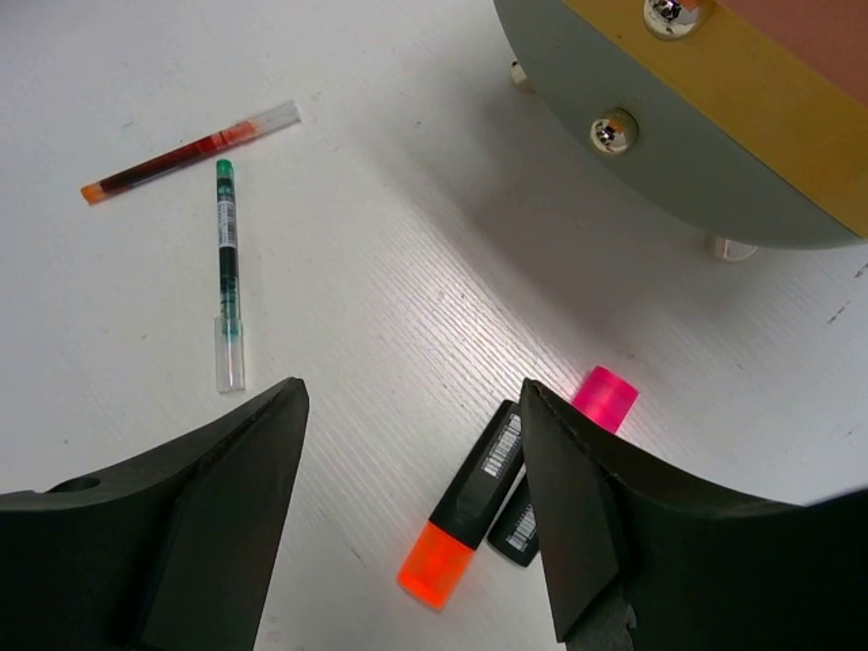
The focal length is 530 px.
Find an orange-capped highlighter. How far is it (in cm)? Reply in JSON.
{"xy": [468, 522], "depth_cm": 25.6}
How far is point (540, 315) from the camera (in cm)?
29.4
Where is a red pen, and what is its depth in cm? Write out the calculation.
Location: (190, 152)
Opposite edges: (83, 197), (296, 110)
Size in the image = √((296 − 83)² + (197 − 110)²) = 230 px
True size ≈ 14.2 cm
Distance = focal length × true size / size in the image = 530 × 14.2 / 230 = 32.7 cm
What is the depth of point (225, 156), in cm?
33.0
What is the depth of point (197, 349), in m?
0.300
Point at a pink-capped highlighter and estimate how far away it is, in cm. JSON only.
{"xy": [605, 400], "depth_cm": 26.8}
